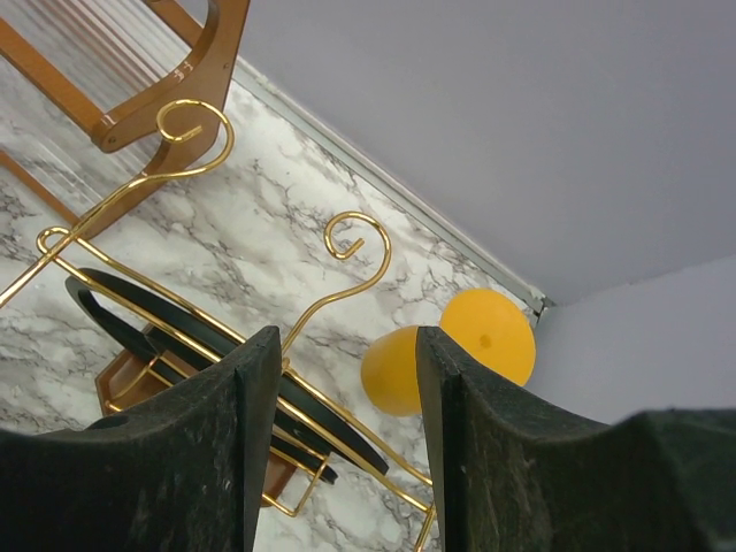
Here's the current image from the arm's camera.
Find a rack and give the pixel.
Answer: column 138, row 305
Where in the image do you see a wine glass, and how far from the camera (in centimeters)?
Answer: I don't see the wine glass anywhere in the frame.
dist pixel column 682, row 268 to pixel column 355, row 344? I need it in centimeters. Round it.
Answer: around 42 cm
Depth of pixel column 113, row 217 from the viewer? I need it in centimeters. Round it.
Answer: around 47 cm
